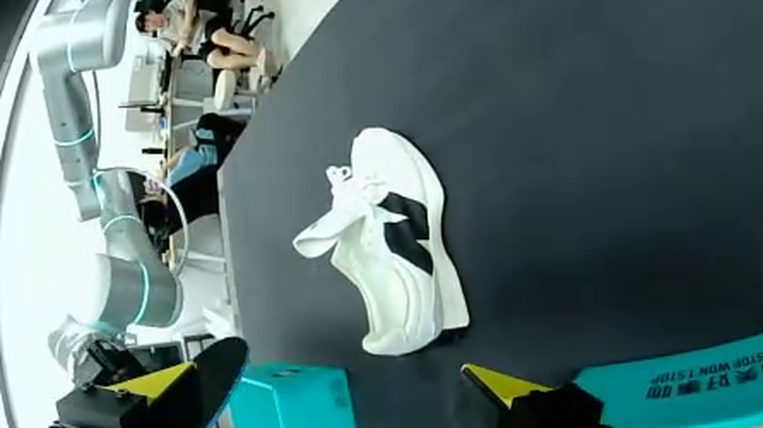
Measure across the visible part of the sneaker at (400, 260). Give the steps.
Actual size: about 24.3 cm
Edges: (336, 167), (448, 331)
Size in pixels = sqrt((448 - 336)^2 + (331 - 167)^2) = 199 px
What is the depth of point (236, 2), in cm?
330.2
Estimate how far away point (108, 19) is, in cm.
45.7
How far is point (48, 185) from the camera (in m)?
2.617
